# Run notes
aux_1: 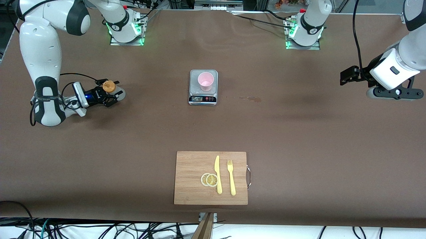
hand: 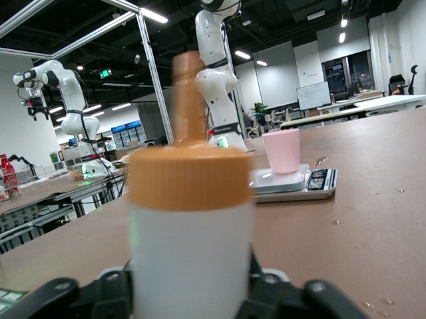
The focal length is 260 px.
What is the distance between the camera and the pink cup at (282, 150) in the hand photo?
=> Around 20.0 in
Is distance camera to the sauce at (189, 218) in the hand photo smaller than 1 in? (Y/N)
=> N
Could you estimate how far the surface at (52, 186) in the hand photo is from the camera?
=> Around 63.0 in
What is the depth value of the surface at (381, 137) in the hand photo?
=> Around 33.7 in
